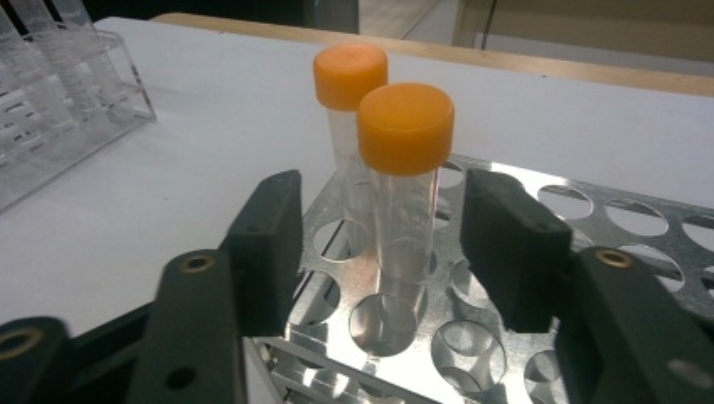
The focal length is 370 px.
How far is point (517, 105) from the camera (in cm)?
33.0
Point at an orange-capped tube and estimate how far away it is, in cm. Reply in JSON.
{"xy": [404, 113], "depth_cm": 7.5}
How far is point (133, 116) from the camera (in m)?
0.319
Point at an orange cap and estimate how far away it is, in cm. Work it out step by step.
Location: (351, 63)
Opposite edges: (315, 77), (386, 77)
Size in the image = 386 - 315 = 71 px
Physical size ≈ 1.9 cm
Depth = focal length * physical size / size in the image = 370 * 1.9 / 71 = 9.9 cm
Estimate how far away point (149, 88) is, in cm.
37.1
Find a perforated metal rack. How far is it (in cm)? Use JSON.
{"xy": [388, 340], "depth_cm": 9.8}
